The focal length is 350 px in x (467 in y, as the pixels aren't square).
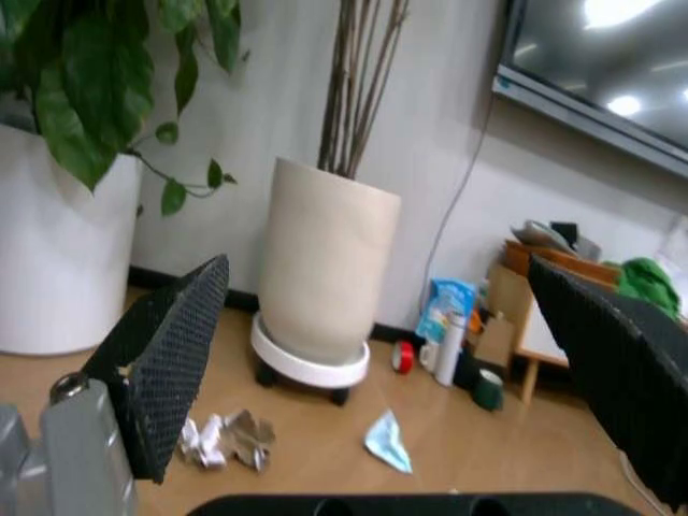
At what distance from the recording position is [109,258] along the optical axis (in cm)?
95.6

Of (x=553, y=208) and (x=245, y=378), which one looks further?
(x=553, y=208)

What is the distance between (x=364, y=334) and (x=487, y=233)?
884mm

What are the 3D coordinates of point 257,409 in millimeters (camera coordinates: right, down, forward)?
(-224, 301, 954)

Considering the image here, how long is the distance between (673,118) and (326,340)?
1763mm

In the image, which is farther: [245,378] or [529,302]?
[529,302]

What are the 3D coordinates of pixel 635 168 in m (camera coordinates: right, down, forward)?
(1.516, -0.360, 1.758)

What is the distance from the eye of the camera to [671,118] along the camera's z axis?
155.0 cm

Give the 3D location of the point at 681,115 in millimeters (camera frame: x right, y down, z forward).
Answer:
(1541, -496, 1555)

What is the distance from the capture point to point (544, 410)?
1.46 meters

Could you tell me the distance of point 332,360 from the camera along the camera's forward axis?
1.04 metres

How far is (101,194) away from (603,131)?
1.90m

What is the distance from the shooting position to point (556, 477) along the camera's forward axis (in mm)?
1071

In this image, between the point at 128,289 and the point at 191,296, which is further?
the point at 128,289

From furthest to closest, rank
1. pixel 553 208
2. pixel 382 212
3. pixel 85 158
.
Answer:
pixel 553 208 > pixel 382 212 > pixel 85 158

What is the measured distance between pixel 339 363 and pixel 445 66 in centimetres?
106.3

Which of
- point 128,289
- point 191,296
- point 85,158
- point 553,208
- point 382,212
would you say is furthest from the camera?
point 553,208

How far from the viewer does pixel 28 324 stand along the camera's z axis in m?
0.86

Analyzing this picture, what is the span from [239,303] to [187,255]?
25.3cm

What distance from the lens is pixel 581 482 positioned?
1086 millimetres

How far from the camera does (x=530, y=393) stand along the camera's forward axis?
147.4 cm

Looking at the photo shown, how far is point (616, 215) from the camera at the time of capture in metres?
1.78

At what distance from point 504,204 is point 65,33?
1649 mm
